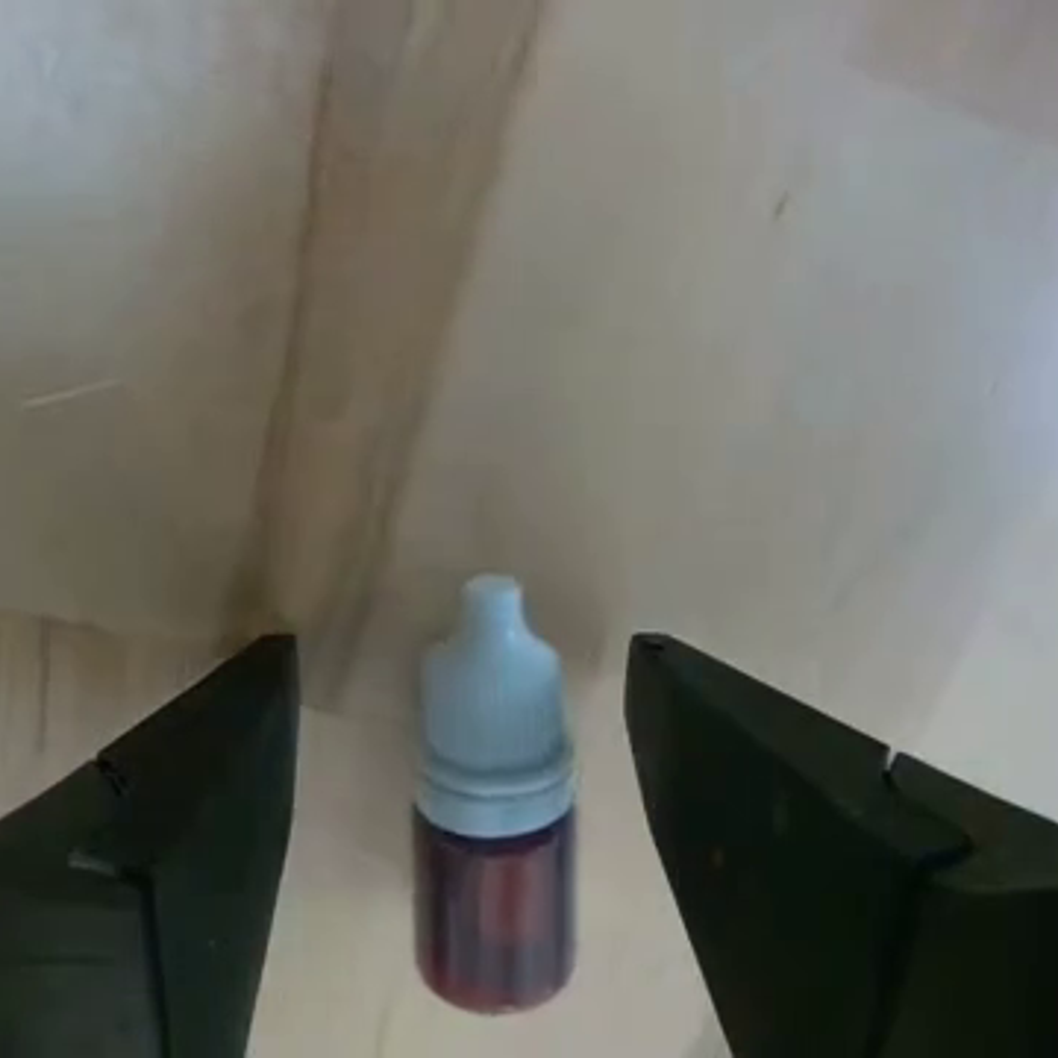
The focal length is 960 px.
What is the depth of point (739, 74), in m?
0.097
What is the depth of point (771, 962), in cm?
7.6
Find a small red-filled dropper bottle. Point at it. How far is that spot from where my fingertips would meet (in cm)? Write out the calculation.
Where the fingertips would meet: pixel (484, 688), depth: about 10.9 cm
Small red-filled dropper bottle: pixel (498, 750), depth: about 10.1 cm
Ahead = object depth - fingertip depth = 10.1 - 10.9 = -0.8 cm
Right of the fingertips: about 0.1 cm
Down from the fingertips: about 0.5 cm
Distance = sqrt(ahead^2 + right^2 + down^2) = sqrt((-0.8)^2 + 0.1^2 + 0.5^2) = 0.9 cm
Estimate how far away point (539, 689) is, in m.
0.103
